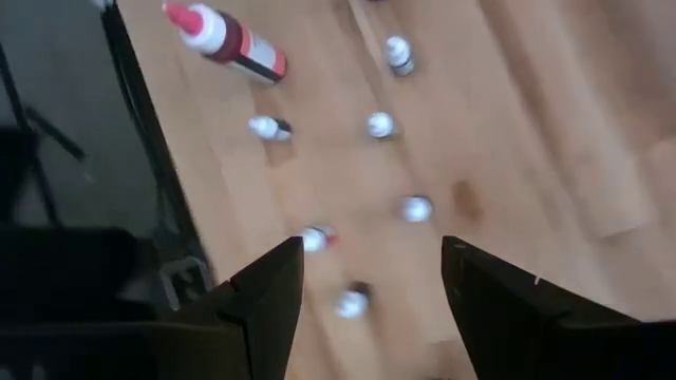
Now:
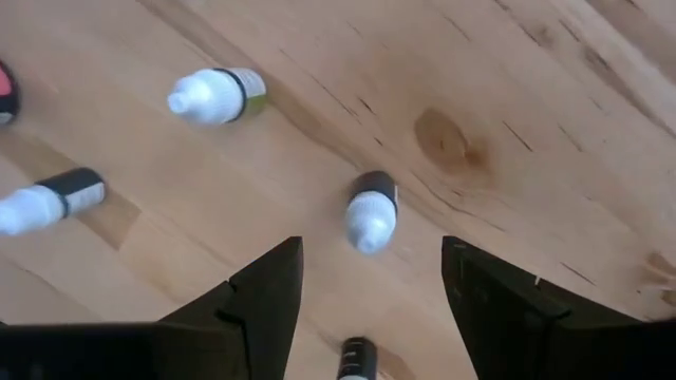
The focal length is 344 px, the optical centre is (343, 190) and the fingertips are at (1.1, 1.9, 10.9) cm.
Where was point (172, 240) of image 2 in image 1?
[302, 178]
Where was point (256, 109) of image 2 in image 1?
[389, 138]
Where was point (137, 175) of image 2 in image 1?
[309, 139]
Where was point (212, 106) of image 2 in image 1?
[383, 128]
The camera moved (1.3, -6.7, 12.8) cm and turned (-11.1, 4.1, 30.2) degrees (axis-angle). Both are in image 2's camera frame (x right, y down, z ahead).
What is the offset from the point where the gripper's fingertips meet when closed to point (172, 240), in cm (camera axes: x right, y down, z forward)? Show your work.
Same point in image 1: (302, 178)
Lens distortion: small
Corrected for the turn = (302, 178) rotated by (11.1, -4.1, -30.2) degrees = (259, 142)
Disparity in y = 142 - 240 = -98 px
Pixels from centre = 142 - 190 = -48 px
Depth = (focal length × move down - pixels from centre × move ahead) / disparity = (344 × (-6.7) - (-48) × 12.8) / (-98) = (-2304.8 - (-614.4)) / (-98) = -1690.4 / (-98) = 17.2 cm
Right of the camera = (x - centre x) × depth / focal length = (172 - 343) × 17.2 / 344 = -8.5 cm
Down from the camera = (y - centre y) × depth / focal length = (240 - 190) × 17.2 / 344 = 2.5 cm
From the fingertips = (right, down, depth) - fingertips = (-8.5, 2.5, 17.2) - (1.1, 1.9, 10.9) = (-9.6, 0.6, 6.3) cm
Between the fingers? no
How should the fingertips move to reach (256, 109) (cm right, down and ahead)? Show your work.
Same point in image 1: (389, 138)
Lens distortion: small
Corrected for the turn = (389, 138) rotated by (11.1, -4.1, -30.2) degrees = (315, 59)
Disparity in x = 315 - 256 = 59 px
Pixels from centre = 315 - 343 = -28 px
Depth = (focal length × move right - pixels from centre × move ahead) / disparity = (344 × 1.3 - (-28) × 12.8) / 59 = (447.2 - (-358.4)) / 59 = 805.6 / 59 = 13.7 cm
Right of the camera = (x - centre x) × depth / focal length = (256 - 343) × 13.7 / 344 = -3.5 cm
Down from the camera = (y - centre y) × depth / focal length = (109 - 190) × 13.7 / 344 = -3.2 cm
From the fingertips = (right, down, depth) - fingertips = (-3.5, -3.2, 13.7) - (1.1, 1.9, 10.9) = (-4.6, -5.1, 2.8) cm
Between the fingers? no
